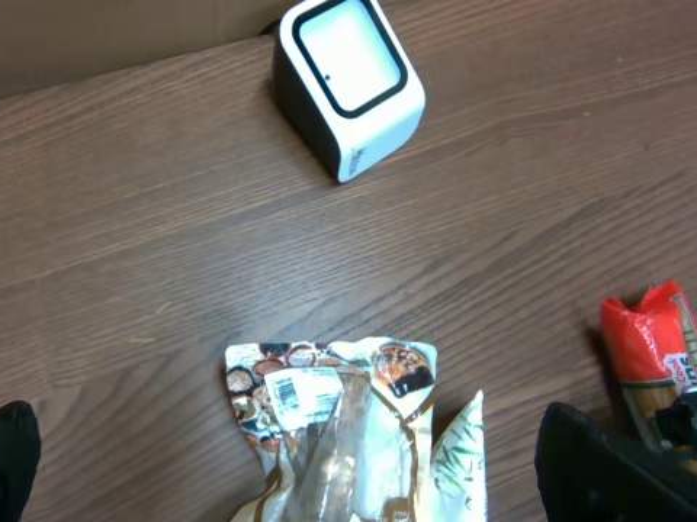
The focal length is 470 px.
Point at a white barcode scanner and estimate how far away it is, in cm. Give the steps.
Pixel: (347, 87)
Opposite edges: (285, 114), (401, 48)
Size in pixels = √((401 − 285)² + (114 − 48)²) = 133 px
True size ≈ 10.5 cm
Distance = focal length × true size / size in pixels = 470 × 10.5 / 133 = 37.1 cm
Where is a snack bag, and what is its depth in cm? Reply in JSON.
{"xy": [661, 360], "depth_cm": 33.5}
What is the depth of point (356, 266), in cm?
38.8
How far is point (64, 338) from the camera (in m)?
0.351
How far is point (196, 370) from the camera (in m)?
0.353
